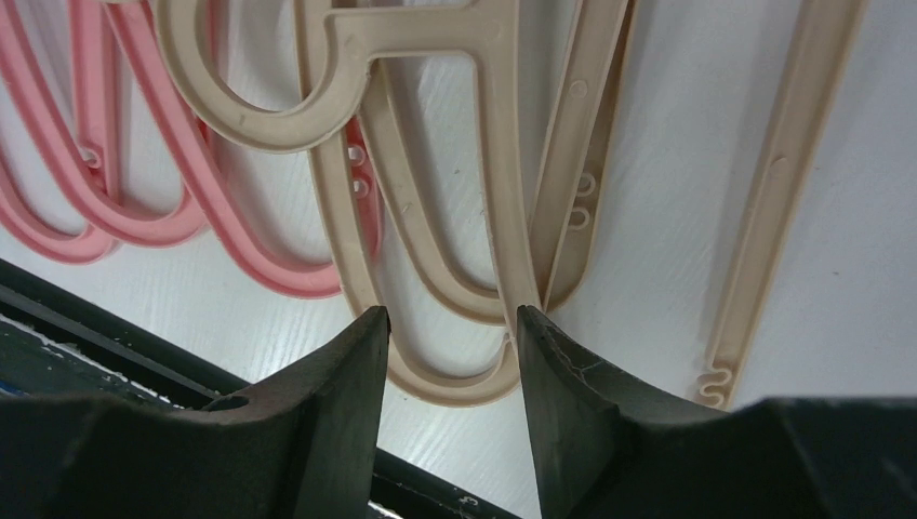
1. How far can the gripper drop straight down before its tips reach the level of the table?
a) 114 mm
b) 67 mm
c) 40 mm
b)
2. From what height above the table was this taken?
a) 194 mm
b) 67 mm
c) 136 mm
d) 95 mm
a)
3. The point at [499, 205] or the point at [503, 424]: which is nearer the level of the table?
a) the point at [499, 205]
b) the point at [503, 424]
b)
